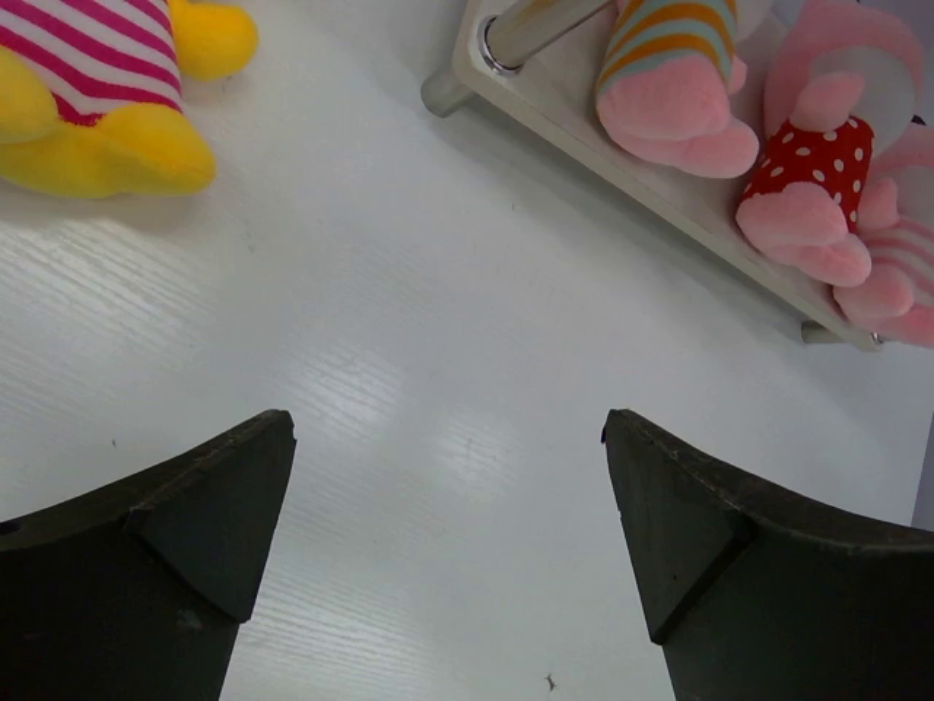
<question>How far does the TCP still need to travel forward to reach the level of the toy located at 95,124? Round it. Spell it out.</question>
<answer>Eleven centimetres.</answer>
<question>Lateral offset, tool tip to the toy located at 95,124? Round it. Spell it out.</question>
<answer>Left by thirteen centimetres.</answer>
